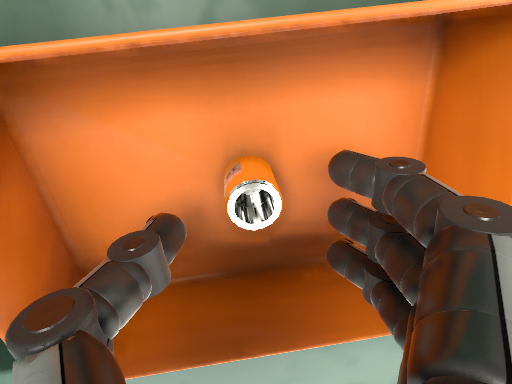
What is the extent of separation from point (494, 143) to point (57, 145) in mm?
221

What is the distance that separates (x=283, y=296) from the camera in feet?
0.630

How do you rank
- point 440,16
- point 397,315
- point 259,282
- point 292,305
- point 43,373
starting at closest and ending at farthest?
point 43,373, point 397,315, point 440,16, point 292,305, point 259,282

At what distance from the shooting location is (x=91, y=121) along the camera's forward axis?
157 millimetres

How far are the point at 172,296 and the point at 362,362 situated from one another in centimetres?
17.3

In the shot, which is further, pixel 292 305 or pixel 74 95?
pixel 292 305

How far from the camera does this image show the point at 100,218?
0.184m

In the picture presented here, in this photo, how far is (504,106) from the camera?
126mm

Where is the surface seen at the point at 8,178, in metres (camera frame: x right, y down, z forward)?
(-0.126, -0.007, 0.147)

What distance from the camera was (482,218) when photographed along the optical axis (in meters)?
0.067

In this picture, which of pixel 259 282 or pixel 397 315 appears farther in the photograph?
pixel 259 282

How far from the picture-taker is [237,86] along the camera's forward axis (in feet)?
0.515

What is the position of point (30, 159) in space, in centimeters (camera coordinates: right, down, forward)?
(-12.6, -1.8, 16.2)

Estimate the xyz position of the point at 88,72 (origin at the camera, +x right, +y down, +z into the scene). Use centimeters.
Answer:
(-8.4, -6.0, 14.6)

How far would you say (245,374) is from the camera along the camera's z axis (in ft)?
0.786

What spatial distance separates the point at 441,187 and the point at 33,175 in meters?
0.197

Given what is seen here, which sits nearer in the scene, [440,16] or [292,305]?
[440,16]

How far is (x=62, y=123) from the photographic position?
156mm

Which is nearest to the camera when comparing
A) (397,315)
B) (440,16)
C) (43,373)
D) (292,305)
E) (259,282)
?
(43,373)

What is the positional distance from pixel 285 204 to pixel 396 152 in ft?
0.256

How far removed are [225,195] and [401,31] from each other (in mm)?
127

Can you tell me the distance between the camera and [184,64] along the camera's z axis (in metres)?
0.149

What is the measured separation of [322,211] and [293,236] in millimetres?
27
